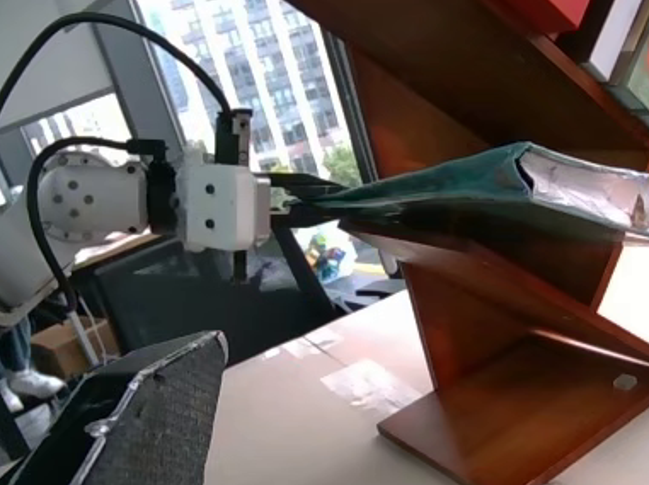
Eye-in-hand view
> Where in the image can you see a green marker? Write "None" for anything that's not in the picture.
None
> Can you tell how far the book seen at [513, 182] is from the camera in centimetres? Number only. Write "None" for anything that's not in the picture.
27.5
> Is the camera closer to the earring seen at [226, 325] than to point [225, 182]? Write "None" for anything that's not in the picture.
None
